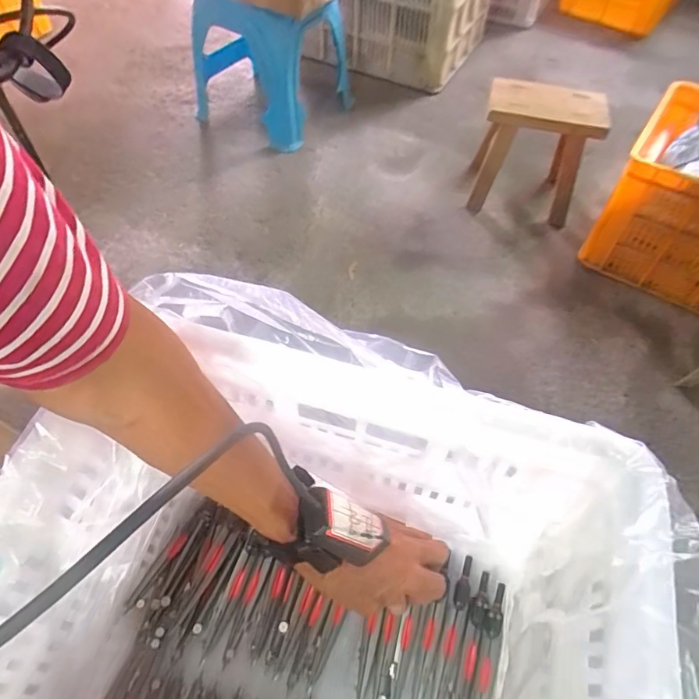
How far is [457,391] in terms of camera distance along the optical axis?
30.0 cm

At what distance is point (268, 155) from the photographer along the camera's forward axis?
1.260m

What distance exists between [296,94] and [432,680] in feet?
3.833

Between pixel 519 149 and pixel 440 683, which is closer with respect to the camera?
pixel 440 683

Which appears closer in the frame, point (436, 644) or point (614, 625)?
point (614, 625)

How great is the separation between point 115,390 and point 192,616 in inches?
10.21

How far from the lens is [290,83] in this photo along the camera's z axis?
112.7 centimetres

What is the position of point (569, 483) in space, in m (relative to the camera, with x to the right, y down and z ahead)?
(0.139, 0.085, 0.313)

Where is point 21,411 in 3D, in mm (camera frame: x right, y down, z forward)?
(-296, 56, 448)

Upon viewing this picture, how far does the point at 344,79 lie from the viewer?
128.8 cm

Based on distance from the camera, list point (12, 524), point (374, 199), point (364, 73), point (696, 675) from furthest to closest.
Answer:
point (364, 73) → point (374, 199) → point (12, 524) → point (696, 675)

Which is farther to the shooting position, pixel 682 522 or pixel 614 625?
pixel 682 522

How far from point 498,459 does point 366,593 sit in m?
0.144

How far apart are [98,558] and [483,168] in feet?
3.683

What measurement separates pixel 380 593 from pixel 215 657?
0.156 metres

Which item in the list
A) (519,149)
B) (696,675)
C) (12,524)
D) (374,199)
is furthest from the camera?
(374,199)

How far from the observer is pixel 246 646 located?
1.338ft

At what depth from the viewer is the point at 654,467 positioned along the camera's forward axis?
0.888 feet

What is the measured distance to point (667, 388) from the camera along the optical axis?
874 millimetres

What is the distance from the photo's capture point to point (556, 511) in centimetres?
33.0

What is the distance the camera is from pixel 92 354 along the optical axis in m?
0.221

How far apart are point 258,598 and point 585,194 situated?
107.5cm

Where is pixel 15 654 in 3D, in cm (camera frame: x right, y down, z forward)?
(-19.4, 17.7, 28.8)
